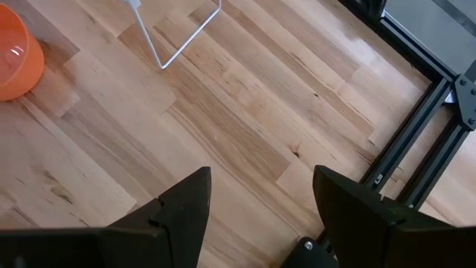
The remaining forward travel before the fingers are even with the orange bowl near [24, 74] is 17.9 centimetres.
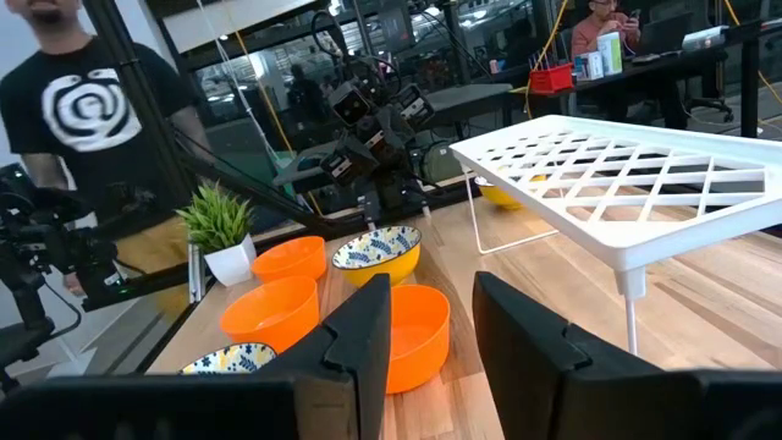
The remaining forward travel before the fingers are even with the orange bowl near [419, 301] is 26.3 centimetres.
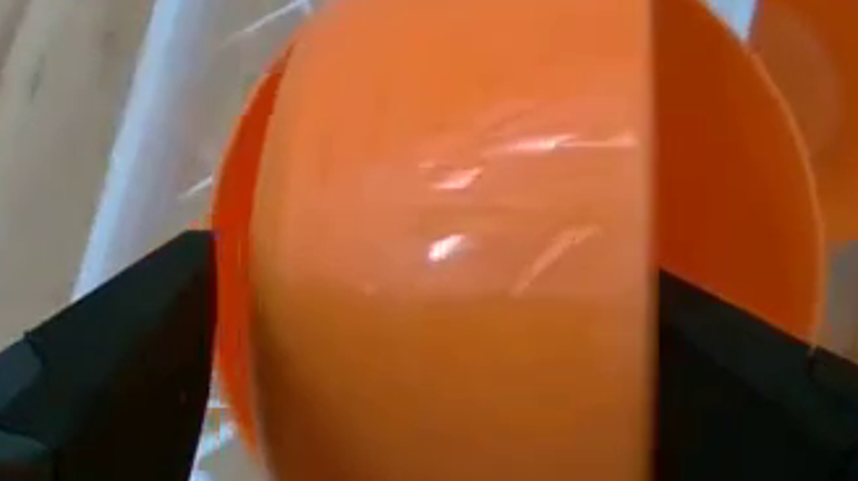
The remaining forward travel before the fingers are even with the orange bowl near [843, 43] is 27.1 centimetres.
